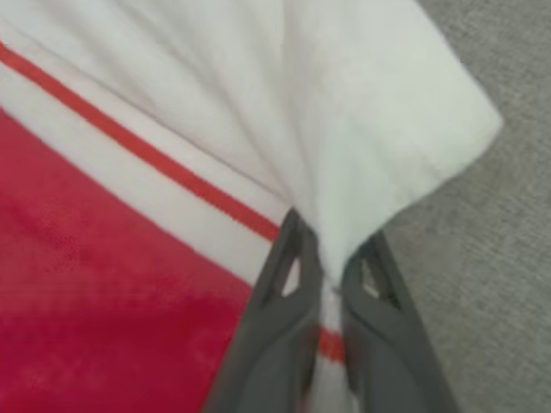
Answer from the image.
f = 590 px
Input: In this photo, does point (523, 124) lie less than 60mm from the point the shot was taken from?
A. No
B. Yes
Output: A.
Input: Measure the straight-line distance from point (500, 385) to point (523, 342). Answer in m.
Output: 0.011m
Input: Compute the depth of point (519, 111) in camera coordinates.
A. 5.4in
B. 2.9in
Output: A.
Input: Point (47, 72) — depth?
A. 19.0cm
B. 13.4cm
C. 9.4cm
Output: B.
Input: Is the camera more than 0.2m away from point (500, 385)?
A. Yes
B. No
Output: B.
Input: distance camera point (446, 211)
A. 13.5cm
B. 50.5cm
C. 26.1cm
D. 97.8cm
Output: A.
